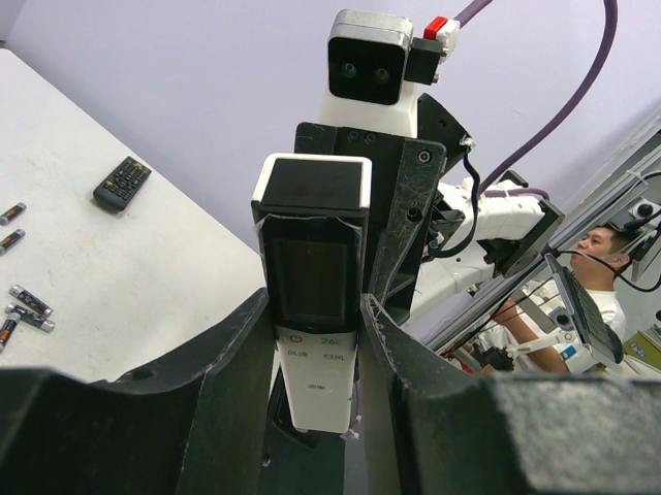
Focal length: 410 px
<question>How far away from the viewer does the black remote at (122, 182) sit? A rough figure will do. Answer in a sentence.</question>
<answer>In this image, the depth of the black remote at (122, 182) is roughly 0.63 m.</answer>
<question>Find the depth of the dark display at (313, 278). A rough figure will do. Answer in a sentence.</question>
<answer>Relative to the camera, the dark display at (313, 278) sits at a depth of 0.12 m.</answer>
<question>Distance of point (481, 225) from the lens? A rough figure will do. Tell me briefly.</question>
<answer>Point (481, 225) appears at a camera distance of 0.43 m.</answer>
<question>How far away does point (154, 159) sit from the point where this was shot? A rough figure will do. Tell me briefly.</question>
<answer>Along the camera's viewing axis, point (154, 159) is 0.81 m out.</answer>
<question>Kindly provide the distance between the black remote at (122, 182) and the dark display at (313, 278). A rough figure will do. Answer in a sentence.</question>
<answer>The Euclidean distance from the black remote at (122, 182) to the dark display at (313, 278) measures 0.62 m.</answer>
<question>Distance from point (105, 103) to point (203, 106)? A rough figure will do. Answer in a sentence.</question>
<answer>Measured in 3D, the distance from point (203, 106) to point (105, 103) is 0.20 m.</answer>
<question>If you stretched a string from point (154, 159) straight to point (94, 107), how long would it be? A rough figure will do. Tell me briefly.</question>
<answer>The estimated distance from point (94, 107) to point (154, 159) is 0.15 m.</answer>
